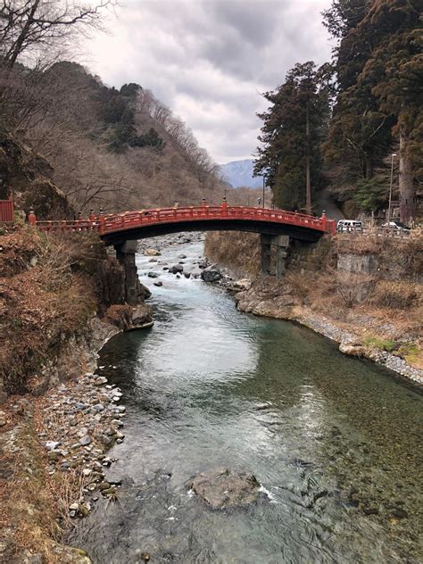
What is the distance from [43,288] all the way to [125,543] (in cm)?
1186

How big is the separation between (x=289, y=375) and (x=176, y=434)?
7.58m

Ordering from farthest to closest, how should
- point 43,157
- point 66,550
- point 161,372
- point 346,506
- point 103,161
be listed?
point 103,161, point 43,157, point 161,372, point 346,506, point 66,550

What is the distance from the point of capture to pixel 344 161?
136 feet

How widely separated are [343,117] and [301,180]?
8568mm

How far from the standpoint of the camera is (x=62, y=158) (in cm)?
3756

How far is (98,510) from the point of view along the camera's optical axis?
9930 mm

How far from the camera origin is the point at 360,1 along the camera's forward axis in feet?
123

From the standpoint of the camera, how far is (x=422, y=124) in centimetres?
2609

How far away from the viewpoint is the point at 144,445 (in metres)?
13.0

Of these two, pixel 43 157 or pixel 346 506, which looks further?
pixel 43 157

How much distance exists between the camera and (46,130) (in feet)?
112

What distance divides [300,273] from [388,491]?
77.7 ft

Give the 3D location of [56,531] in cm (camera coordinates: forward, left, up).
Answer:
(894, 360, -581)

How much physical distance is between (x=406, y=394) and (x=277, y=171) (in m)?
34.3

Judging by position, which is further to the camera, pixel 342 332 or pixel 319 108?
pixel 319 108

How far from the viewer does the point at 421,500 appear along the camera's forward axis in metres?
10.7

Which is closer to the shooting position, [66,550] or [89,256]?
[66,550]

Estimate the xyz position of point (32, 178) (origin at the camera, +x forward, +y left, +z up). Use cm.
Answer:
(2670, 1245, 717)

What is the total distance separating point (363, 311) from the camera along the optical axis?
25.4 m

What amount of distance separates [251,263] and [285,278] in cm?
1022

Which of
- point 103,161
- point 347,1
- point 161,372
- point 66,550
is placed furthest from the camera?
point 103,161

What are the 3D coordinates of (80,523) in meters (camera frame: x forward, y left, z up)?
(9.47, 3.22, -5.95)
